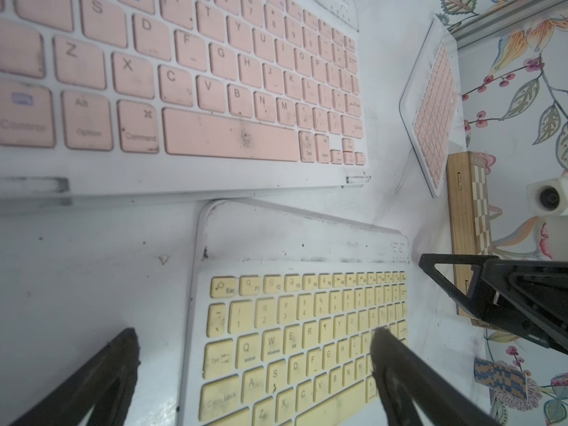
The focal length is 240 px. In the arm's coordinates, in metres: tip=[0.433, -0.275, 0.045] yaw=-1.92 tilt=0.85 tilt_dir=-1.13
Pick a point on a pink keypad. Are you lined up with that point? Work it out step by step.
Pink keypad: at (176, 85)
Where the gripper would land if lowered straight down: (220, 322)
Gap right in the picture ≈ -0.029 m
Gap up in the picture ≈ 0.098 m
Picture right, in the arm's axes = (cos(yaw), sin(yaw)) = (cos(-1.92), sin(-1.92)) = (-0.342, -0.940)
Picture up, in the arm's axes = (-sin(yaw), cos(yaw)) = (0.940, -0.342)
Move = gap right * picture right + gap up * picture up = -0.029 * (-0.342, -0.940) + 0.098 * (0.940, -0.342) = (0.102, -0.006) m
Target = tip + move = (0.433, -0.275) + (0.102, -0.006) = (0.535, -0.281) m
Length of the move = sqrt(0.102^2 + (-0.006)^2) = 0.102 m
Lined up (within 0.02 m)? 0.102 >= 0.02, so no
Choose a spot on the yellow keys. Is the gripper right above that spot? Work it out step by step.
Yellow keys: at (305, 324)
Where the gripper would land if lowered straight down: (220, 322)
Gap right in the picture ≈ 0.061 m
Gap up in the picture ≈ -0.014 m
Picture right, in the arm's axes = (cos(yaw), sin(yaw)) = (cos(-1.92), sin(-1.92)) = (-0.342, -0.940)
Picture up, in the arm's axes = (-sin(yaw), cos(yaw)) = (0.940, -0.342)
Move = gap right * picture right + gap up * picture up = 0.061 * (-0.342, -0.940) + (-0.014) * (0.940, -0.342) = (-0.034, -0.053) m
Target = tip + move = (0.433, -0.275) + (-0.034, -0.053) = (0.399, -0.328) m
Length of the move = sqrt((-0.034)^2 + (-0.053)^2) = 0.063 m
Lined up (within 0.02 m)? 0.063 >= 0.02, so no
